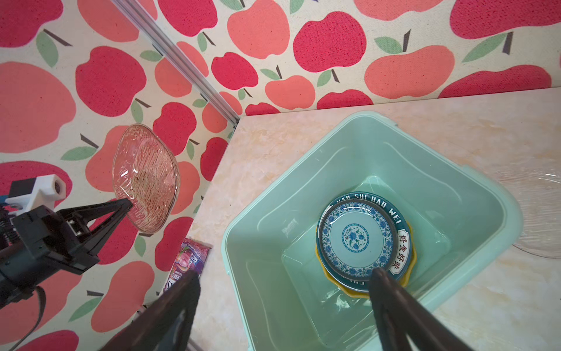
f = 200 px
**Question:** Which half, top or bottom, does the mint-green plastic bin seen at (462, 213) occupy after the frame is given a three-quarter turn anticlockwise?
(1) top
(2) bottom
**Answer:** 2

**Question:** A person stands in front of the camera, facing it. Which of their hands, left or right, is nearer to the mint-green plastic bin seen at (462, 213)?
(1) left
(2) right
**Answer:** 1

